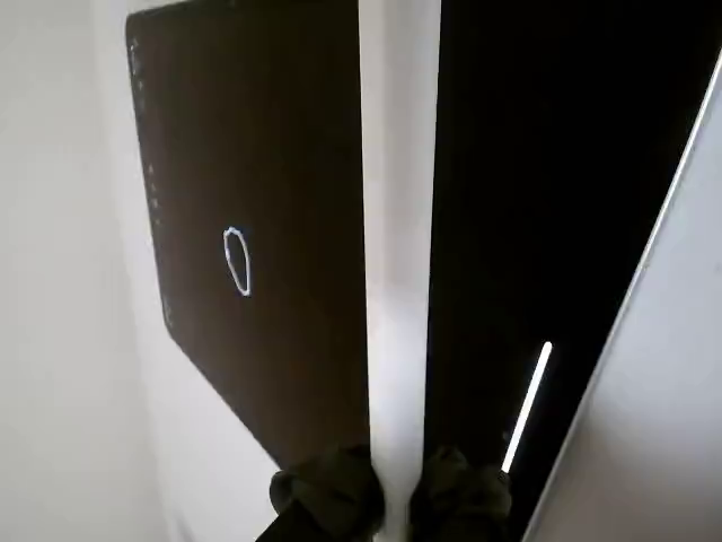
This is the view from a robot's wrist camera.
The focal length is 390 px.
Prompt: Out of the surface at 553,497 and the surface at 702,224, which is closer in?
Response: the surface at 702,224

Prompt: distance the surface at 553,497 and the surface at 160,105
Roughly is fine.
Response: 0.25 m

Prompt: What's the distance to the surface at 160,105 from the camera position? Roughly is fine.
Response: 0.22 m

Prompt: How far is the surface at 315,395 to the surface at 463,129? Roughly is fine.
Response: 0.12 m

